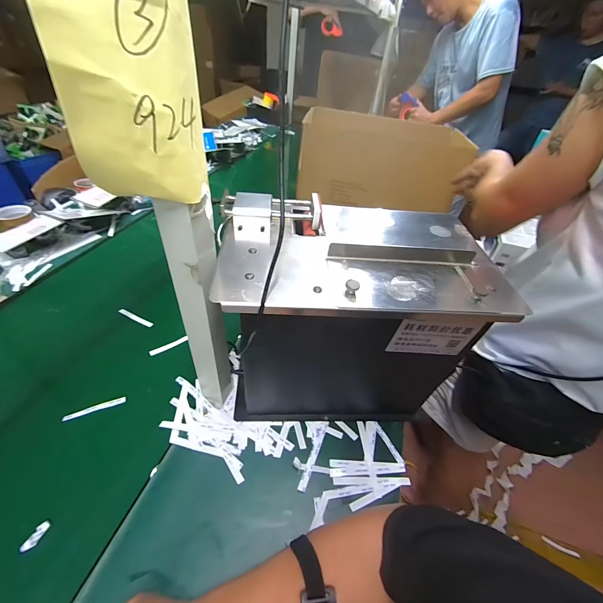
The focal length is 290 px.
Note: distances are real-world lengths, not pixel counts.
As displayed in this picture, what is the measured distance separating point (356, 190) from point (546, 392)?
728 mm

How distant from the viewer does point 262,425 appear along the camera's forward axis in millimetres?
488

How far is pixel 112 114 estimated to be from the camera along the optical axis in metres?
0.187

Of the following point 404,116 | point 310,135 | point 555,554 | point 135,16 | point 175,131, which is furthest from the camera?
point 404,116

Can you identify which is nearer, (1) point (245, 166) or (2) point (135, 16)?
(2) point (135, 16)

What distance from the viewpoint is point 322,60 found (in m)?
2.177

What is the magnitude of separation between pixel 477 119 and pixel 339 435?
5.274 ft

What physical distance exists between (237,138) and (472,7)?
1166 millimetres

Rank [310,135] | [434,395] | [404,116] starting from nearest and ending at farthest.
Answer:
[434,395] → [310,135] → [404,116]

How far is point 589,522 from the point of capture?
1203mm

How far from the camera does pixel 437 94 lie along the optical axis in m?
1.540

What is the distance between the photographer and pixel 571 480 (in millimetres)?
1266

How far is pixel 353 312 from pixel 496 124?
1.692 meters

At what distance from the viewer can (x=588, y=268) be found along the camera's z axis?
15.03 inches

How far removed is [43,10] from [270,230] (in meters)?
0.255

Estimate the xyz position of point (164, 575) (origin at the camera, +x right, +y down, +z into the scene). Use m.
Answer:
(-0.161, 0.323, 0.347)

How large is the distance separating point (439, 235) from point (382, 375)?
235 mm

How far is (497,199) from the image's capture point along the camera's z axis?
1.552ft

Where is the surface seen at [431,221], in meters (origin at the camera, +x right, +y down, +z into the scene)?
(0.189, -0.116, 0.429)

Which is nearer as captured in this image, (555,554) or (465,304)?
(465,304)

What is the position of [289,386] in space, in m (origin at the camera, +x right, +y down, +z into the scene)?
(-0.019, 0.140, 0.483)

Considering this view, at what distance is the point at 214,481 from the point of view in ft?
1.390

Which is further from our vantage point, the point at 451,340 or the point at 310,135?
the point at 310,135
